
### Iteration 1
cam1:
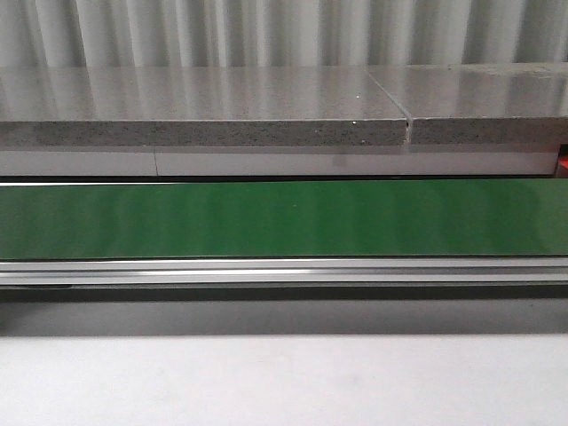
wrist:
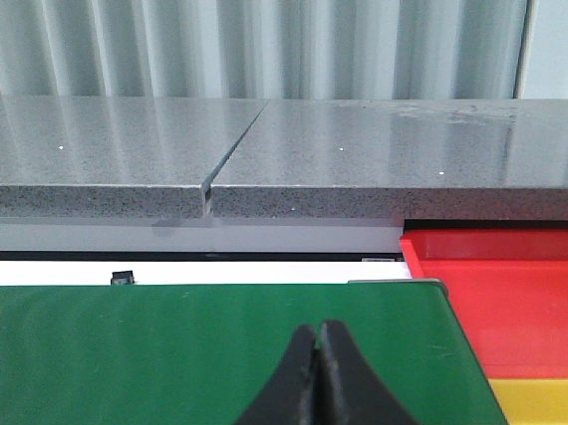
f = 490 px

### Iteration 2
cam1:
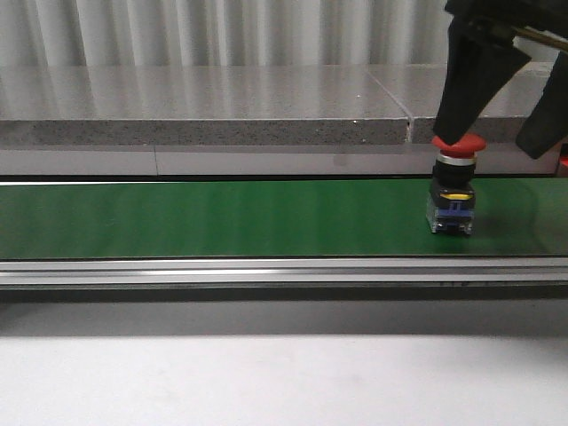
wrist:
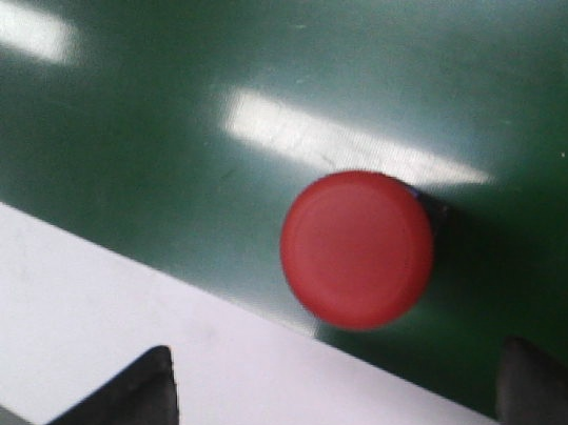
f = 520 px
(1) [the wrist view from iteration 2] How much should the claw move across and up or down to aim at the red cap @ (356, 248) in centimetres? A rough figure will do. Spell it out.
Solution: Zero centimetres to the right, then three centimetres up
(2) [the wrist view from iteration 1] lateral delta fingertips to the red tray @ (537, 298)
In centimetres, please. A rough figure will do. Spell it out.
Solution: Twenty-two centimetres to the right
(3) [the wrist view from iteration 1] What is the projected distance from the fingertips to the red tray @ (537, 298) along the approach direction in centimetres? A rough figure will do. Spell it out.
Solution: Thirty-four centimetres
